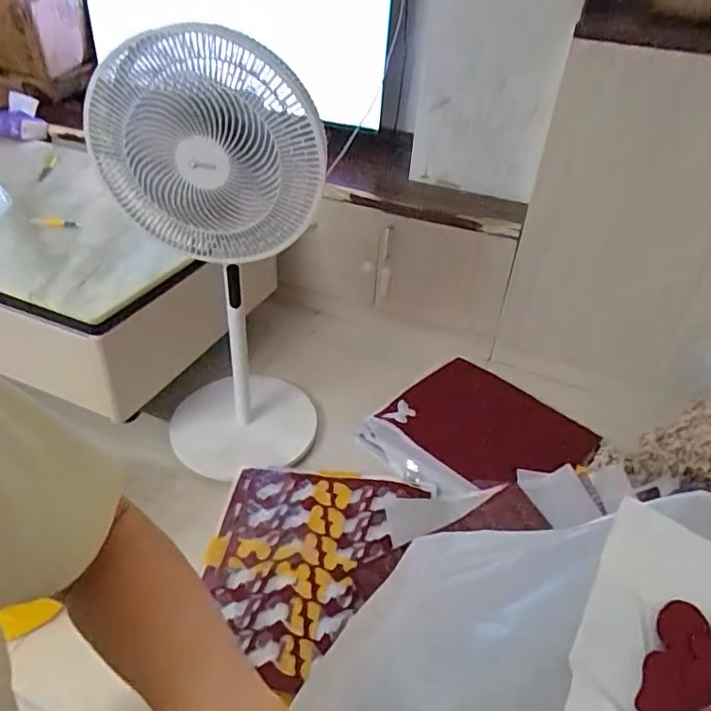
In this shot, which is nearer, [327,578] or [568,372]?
[327,578]

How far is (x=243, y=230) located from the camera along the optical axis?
0.961 meters

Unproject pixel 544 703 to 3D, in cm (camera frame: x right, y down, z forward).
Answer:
(9.6, 17.6, 29.2)

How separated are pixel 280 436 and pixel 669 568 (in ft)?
3.707

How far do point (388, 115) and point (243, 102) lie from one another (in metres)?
1.136

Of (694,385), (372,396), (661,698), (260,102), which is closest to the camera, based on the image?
(661,698)

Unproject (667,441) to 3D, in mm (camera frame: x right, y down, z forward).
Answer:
(631, 175, 1171)

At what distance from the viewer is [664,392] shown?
57.44 inches

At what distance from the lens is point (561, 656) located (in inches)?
12.52

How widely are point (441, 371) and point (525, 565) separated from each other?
121.6 cm

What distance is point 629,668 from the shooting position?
314 millimetres

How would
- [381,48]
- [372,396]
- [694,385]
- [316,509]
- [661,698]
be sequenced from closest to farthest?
[661,698] < [316,509] < [694,385] < [381,48] < [372,396]

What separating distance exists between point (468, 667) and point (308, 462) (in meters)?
1.115

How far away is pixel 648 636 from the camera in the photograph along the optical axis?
328mm

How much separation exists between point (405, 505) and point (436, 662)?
2.932ft

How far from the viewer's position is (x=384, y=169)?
1567 millimetres

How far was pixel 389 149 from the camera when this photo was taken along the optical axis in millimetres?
1518

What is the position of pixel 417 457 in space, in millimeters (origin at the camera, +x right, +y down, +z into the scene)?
(143, 236, 1336)

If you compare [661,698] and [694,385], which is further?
[694,385]

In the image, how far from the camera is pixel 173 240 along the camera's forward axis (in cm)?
99.4

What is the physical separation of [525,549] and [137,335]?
115.3 centimetres

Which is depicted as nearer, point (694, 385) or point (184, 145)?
point (184, 145)

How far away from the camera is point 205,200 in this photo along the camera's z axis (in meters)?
0.916
